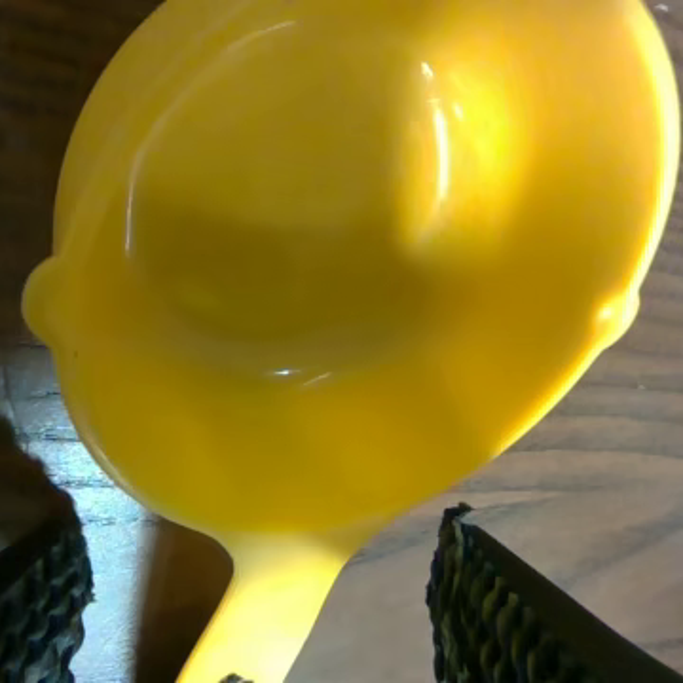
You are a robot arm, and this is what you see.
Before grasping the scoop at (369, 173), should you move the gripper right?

Yes.

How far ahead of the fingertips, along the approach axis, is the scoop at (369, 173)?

It's 11 millimetres.

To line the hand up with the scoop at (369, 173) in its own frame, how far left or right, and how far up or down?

It's 15 millimetres right and 57 millimetres up in the gripper's frame.

